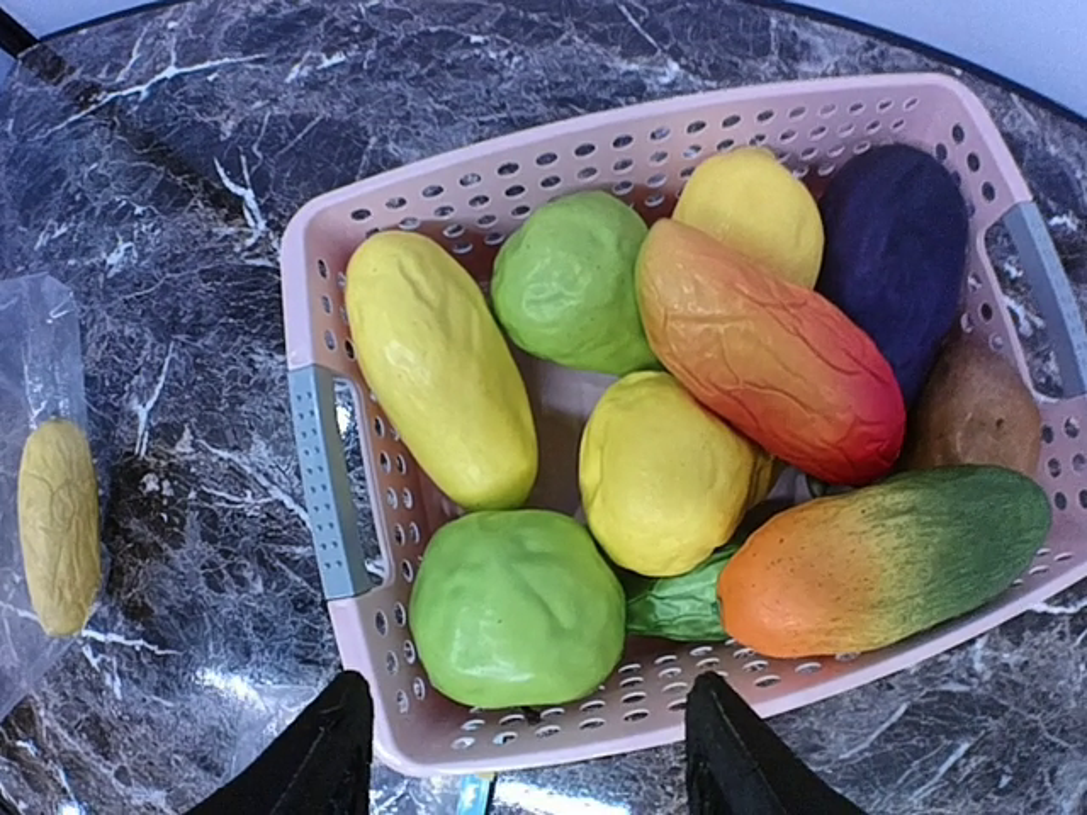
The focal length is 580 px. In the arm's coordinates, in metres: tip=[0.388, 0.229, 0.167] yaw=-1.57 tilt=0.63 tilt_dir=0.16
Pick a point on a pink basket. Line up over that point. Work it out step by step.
Pink basket: pixel (323, 459)
Going straight down, the gripper lands at: (561, 618)
Error right in the picture ≈ -0.076 m
Error up in the picture ≈ 0.051 m
Picture right, in the arm's axes = (cos(yaw), sin(yaw)) = (cos(-1.57), sin(-1.57)) = (0.001, -1.000)
Picture up, in the arm's axes = (-sin(yaw), cos(yaw)) = (1.000, 0.001)
Move = error right × picture right + error up × picture up = -0.076 × (0.001, -1.000) + 0.051 × (1.000, 0.001) = (0.051, 0.076) m
New position = tip + move = (0.388, 0.229) + (0.051, 0.076) = (0.439, 0.305) m
Length of the move = √(0.051² + 0.076²) = 0.092 m
Lined up before the move (within 0.02 m)? 0.092 ≥ 0.02, so no
